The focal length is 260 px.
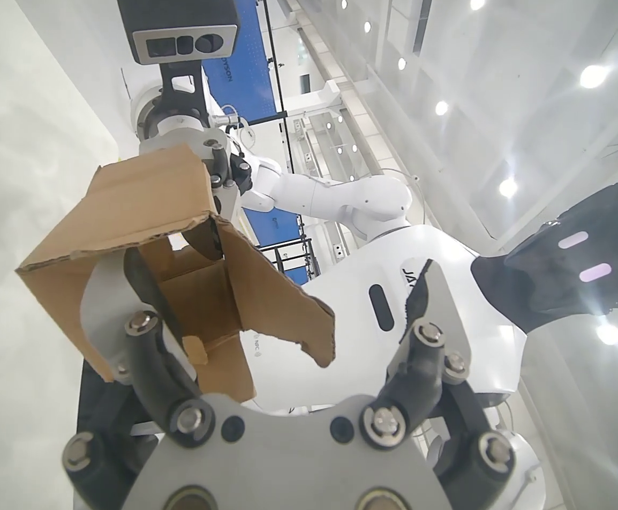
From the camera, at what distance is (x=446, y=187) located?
4643 mm

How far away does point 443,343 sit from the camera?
8.0 cm

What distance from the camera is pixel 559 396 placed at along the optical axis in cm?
370.3

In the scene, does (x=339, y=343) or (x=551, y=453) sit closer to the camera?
(x=339, y=343)

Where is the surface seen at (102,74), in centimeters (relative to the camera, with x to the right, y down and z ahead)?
(-129.0, -113.3, 140.2)

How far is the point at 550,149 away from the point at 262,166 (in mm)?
4310

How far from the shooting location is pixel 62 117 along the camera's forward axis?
1.236ft

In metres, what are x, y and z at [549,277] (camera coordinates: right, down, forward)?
(0.355, 0.034, 0.382)

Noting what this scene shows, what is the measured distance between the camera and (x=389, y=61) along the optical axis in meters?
4.819

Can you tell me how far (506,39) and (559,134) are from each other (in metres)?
1.382

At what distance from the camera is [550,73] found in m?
2.875

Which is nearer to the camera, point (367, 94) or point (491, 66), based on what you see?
point (491, 66)

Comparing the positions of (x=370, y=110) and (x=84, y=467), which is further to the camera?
(x=370, y=110)

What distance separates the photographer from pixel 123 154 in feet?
4.889

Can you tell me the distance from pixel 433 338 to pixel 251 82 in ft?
10.703

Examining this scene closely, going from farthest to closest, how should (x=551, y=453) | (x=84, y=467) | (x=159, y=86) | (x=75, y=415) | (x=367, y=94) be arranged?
(x=367, y=94), (x=551, y=453), (x=75, y=415), (x=159, y=86), (x=84, y=467)

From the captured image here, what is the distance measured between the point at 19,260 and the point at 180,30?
347mm

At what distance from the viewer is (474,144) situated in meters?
4.030

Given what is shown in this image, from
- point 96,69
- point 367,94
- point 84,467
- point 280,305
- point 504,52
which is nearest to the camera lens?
point 84,467

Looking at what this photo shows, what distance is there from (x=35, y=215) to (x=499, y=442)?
0.498 meters

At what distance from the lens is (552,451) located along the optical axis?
3.731m

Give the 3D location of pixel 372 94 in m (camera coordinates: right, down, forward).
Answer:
(1.374, -3.464, 5.442)

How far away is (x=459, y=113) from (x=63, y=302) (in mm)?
5210
